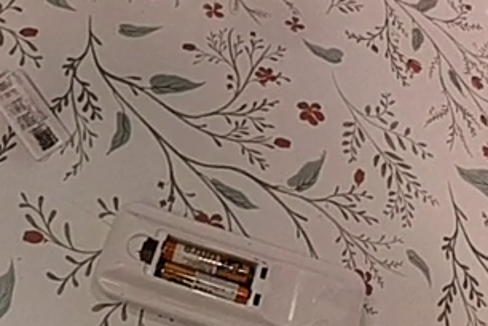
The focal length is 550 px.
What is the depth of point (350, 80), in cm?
33.1
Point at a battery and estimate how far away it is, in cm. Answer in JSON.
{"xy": [179, 274], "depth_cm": 25.2}
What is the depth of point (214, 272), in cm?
25.4
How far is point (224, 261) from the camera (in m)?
0.256
